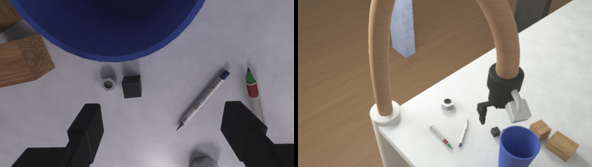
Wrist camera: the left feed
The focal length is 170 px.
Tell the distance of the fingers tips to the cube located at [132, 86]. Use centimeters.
10.0 cm
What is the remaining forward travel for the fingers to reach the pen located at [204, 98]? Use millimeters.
106 mm
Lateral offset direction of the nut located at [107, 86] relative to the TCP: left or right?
left
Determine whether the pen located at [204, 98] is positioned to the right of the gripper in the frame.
yep
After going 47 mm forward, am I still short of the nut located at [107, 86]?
yep
